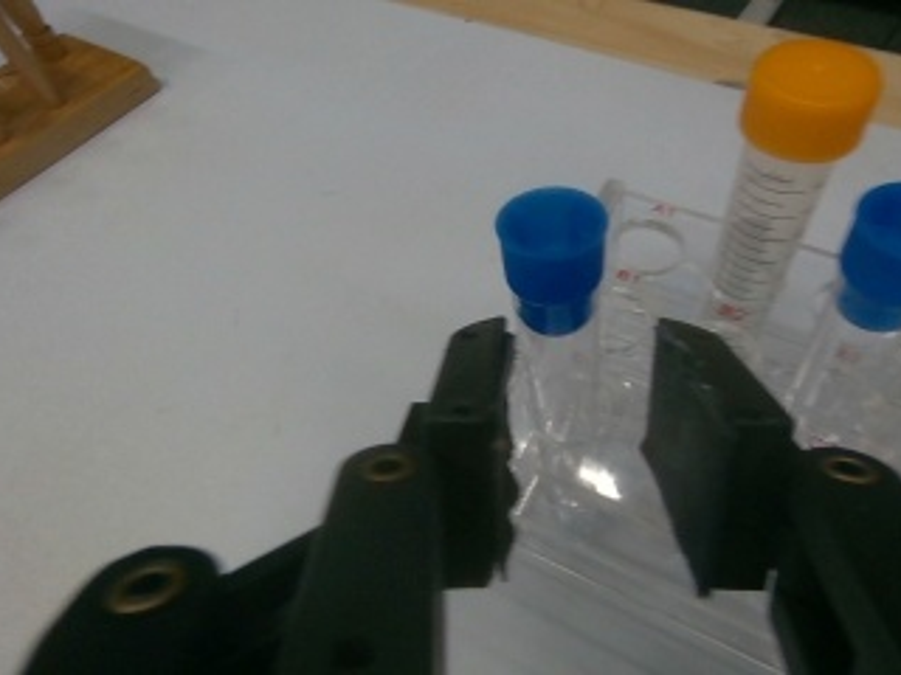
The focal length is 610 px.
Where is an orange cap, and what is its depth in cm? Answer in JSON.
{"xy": [812, 91], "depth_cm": 9.8}
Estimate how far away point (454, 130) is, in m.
0.288
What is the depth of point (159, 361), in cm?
22.1
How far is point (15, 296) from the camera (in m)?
0.242
